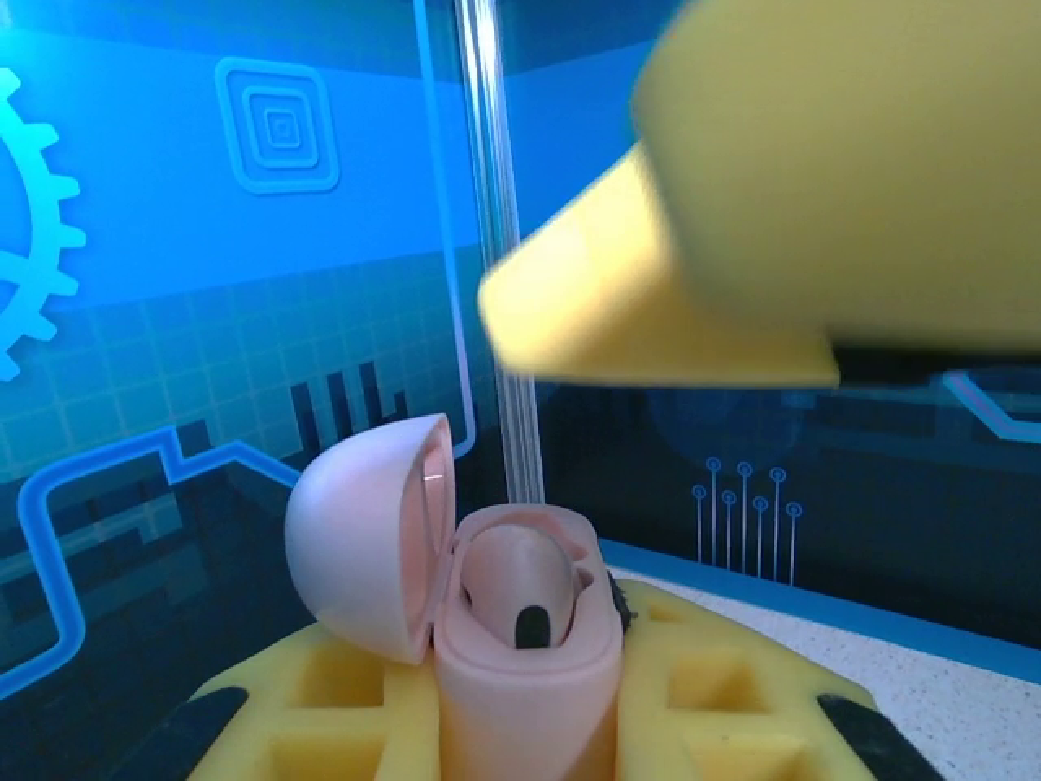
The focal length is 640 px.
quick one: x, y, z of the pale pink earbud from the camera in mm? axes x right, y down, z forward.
(0, 22, 74)
